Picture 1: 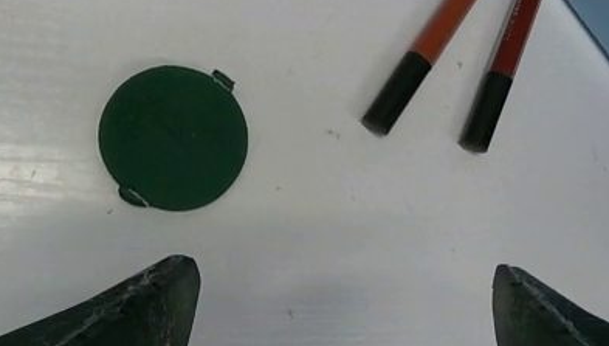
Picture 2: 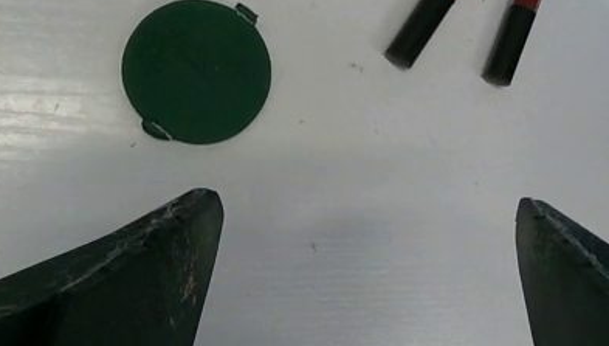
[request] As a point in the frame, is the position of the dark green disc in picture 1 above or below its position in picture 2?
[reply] Below.
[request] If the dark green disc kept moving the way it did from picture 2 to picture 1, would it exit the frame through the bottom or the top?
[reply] The bottom.
